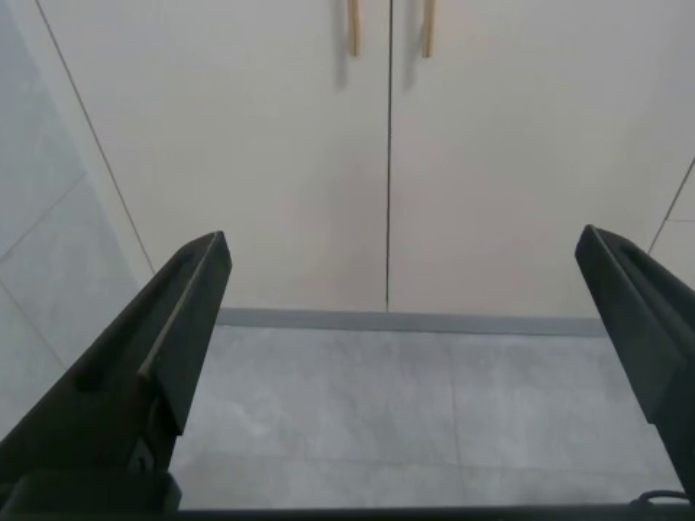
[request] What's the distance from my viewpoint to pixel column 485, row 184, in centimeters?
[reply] 66.4cm.
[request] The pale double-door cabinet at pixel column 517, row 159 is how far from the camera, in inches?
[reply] About 24.9in from the camera.
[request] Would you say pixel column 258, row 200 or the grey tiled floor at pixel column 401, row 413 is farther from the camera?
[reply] The grey tiled floor at pixel column 401, row 413 is further away.
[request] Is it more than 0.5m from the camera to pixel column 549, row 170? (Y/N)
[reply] Y.
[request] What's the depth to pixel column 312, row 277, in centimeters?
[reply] Its depth is about 82.3cm.
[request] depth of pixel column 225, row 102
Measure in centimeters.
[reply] The camera is 60.7cm from pixel column 225, row 102.
